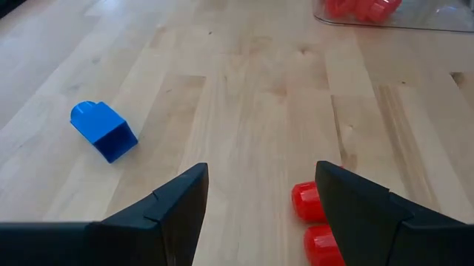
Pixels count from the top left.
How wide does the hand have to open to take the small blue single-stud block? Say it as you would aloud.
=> Three centimetres
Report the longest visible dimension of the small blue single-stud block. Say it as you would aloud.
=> Six centimetres
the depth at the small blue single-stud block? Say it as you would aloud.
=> Twenty centimetres
